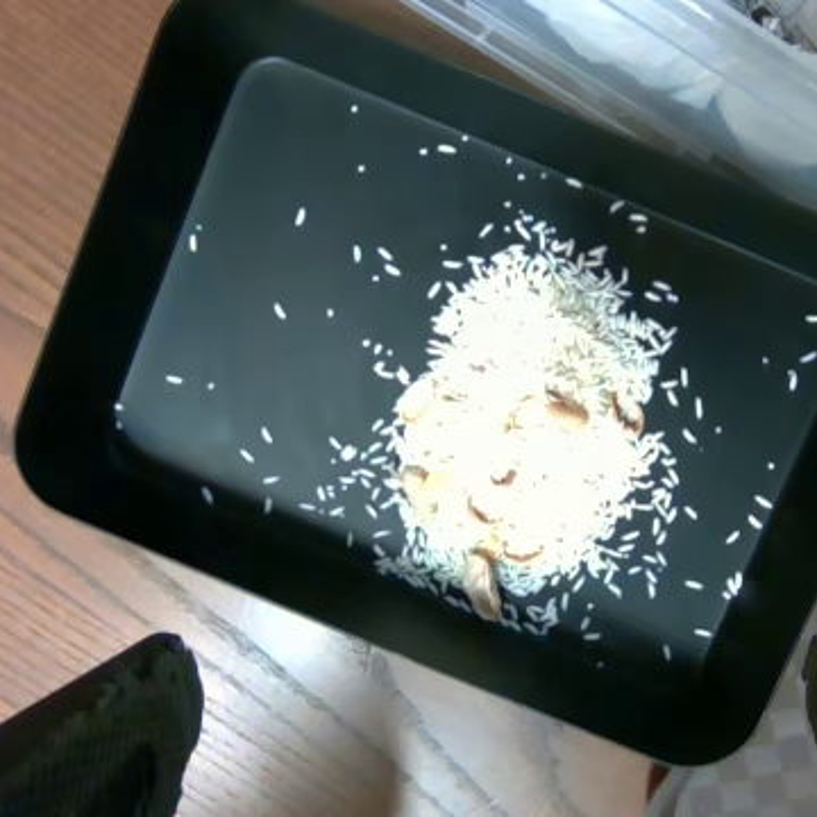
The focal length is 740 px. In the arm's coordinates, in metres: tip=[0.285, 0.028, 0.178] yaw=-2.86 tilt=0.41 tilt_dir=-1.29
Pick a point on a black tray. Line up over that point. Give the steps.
Black tray: pixel (287, 100)
Going straight down, the gripper lands at: (493, 476)
Error right in the picture ≈ -0.079 m
Error up in the picture ≈ 0.140 m
Picture right, in the arm's axes = (cos(yaw), sin(yaw)) = (cos(-2.86), sin(-2.86)) = (-0.961, -0.278)
Picture up, in the arm's axes = (-sin(yaw), cos(yaw)) = (0.278, -0.961)
Move = error right × picture right + error up × picture up = -0.079 × (-0.961, -0.278) + 0.140 × (0.278, -0.961) = (0.115, -0.113) m
Target = tip + move = (0.285, 0.028) + (0.115, -0.113) = (0.400, -0.085) m
Distance to move = √(0.115² + (-0.113)²) = 0.161 m
Lined up already (within 0.02 m)? 0.161 ≥ 0.02, so no
